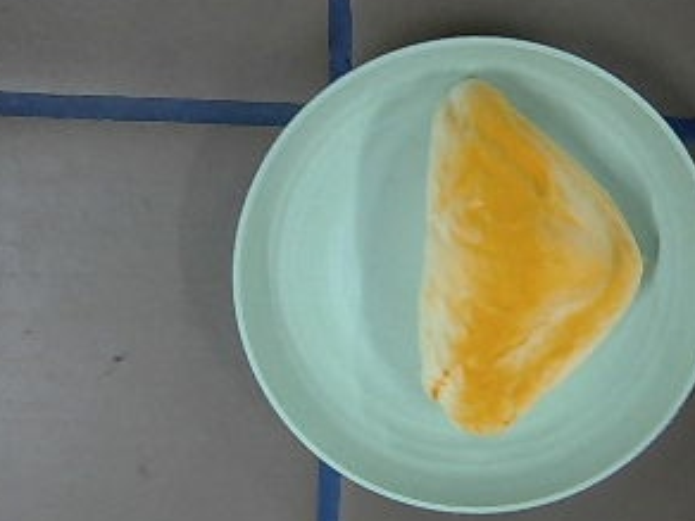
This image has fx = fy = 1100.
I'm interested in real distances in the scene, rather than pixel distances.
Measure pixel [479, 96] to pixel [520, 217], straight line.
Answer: 5.2 cm.
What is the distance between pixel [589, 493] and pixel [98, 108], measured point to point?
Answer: 27.1 cm.
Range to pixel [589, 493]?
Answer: 49.0 cm.
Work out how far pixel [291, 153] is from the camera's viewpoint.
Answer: 44.5 cm.
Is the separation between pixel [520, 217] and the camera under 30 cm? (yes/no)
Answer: No.
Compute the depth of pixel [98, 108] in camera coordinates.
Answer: 46.6 cm.
